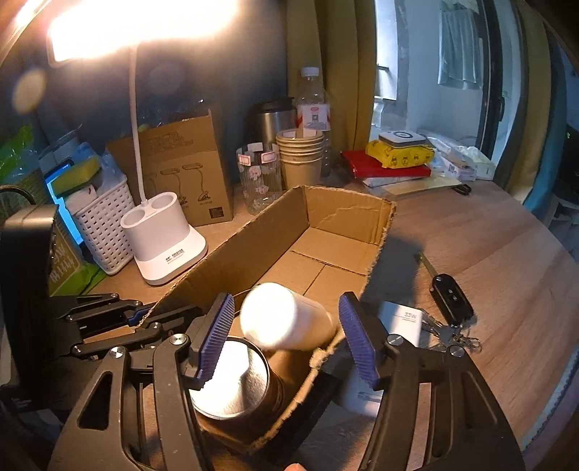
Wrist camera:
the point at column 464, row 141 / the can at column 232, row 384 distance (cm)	253.2
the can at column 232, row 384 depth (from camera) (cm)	10.6
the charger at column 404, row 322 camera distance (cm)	16.5
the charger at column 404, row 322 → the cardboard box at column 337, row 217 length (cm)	15.9
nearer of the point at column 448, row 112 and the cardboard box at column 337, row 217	cardboard box at column 337, row 217
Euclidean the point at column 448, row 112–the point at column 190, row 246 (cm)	258.2
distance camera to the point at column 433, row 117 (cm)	176.3
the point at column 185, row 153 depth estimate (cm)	26.7
